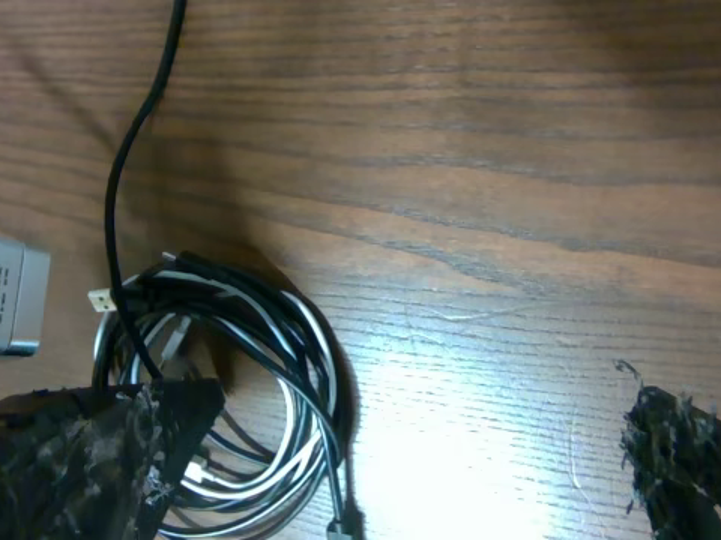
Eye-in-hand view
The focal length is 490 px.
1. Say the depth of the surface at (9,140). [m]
Roughly 0.286m from the viewpoint.
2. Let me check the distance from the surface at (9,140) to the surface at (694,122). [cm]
Somewhere around 34.4cm.
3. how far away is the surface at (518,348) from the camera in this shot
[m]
0.206m from the camera.
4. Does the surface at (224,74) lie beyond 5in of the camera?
Yes
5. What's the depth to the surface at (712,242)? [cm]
Approximately 17.5cm.
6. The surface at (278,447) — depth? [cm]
Depth: 25.6cm.
